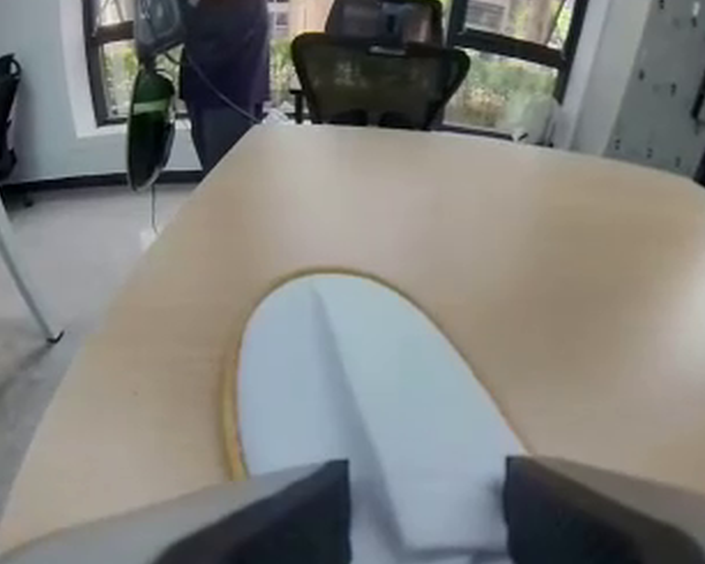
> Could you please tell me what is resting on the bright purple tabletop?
The tabletop is actually a light wood colour, and a white rounded object with a yellowish-brown rim is on it.
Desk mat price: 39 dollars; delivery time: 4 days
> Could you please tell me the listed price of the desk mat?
39 dollars
> At what distance from the camera does the surface at [256, 286] appear? No need to be exact.
204 mm.
> Looking at this photo, what's the depth of the office chair at [376, 79]? No need to be exact.
936 mm.
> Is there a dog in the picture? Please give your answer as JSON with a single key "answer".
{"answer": "no"}
> Estimate depth: the surface at [167, 63]. No need to be exact.
970 mm.
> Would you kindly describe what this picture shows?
A gripper is held over a light wooden table with a white, rounded, creased object on it, while a person in dark clothing and a black mesh chair are near the windows behind.
> Where along the depth axis is the surface at [611, 95], counting from the camera? No need to be exact.
1589 mm.
